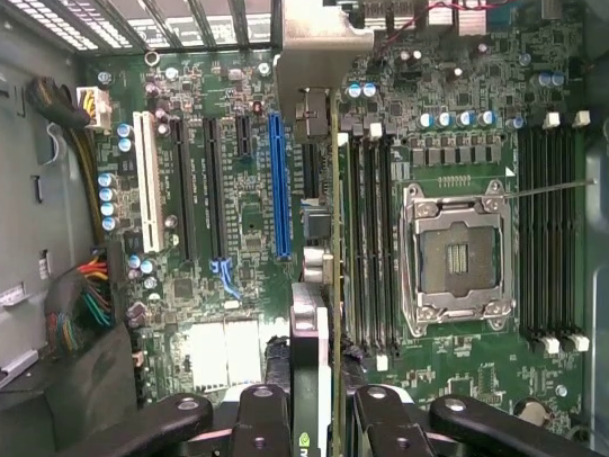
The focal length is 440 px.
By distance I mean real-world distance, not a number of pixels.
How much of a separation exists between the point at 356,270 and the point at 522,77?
16.8 centimetres

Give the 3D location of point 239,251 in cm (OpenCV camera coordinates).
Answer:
(-4.3, 1.5, 28.9)

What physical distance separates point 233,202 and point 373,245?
0.096 meters

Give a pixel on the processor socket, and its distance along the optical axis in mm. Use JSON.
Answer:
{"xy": [458, 261], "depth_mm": 299}

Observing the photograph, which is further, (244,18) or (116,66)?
(116,66)

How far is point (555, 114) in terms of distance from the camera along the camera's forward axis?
0.912 feet

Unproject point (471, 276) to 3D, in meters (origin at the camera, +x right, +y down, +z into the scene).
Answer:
(0.112, 0.032, 0.300)

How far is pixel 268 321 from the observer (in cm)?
29.4

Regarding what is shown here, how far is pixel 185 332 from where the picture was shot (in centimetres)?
29.1

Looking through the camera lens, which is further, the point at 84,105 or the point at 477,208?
the point at 477,208

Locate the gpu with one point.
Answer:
[313,320]

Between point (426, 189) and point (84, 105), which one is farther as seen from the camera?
point (426, 189)

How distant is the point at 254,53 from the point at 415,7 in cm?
10.2

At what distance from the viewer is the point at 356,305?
29.6 centimetres

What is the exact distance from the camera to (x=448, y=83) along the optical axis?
289 mm

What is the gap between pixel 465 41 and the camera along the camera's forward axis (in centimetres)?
27.7

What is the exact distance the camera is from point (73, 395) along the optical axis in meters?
0.192

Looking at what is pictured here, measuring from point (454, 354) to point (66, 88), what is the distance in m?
0.302

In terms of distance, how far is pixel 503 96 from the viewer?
293 millimetres
